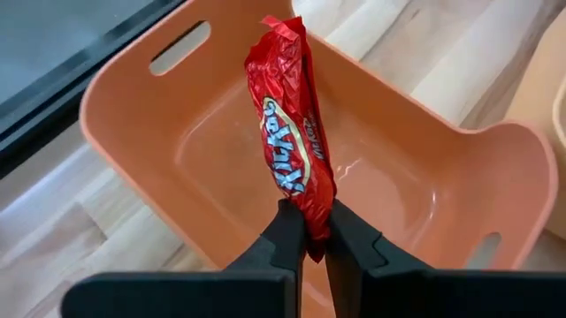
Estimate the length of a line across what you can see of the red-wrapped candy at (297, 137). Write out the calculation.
True span ≈ 2.2 cm
Endpoints: (263, 144), (324, 133)
Span in the image = √((324 - 263)² + (144 - 133)²) = 62 px
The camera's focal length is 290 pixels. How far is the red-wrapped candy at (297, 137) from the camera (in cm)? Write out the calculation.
Depth = focal length · true span / span in the image = 290 · 2.2 / 62 = 10.3 cm
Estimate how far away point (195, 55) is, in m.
0.185
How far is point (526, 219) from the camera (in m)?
0.121
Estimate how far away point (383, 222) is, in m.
0.188
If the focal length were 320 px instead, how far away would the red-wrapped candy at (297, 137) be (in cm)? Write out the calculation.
Depth = focal length · true span / span in the image = 320 · 2.2 / 62 = 11.4 cm
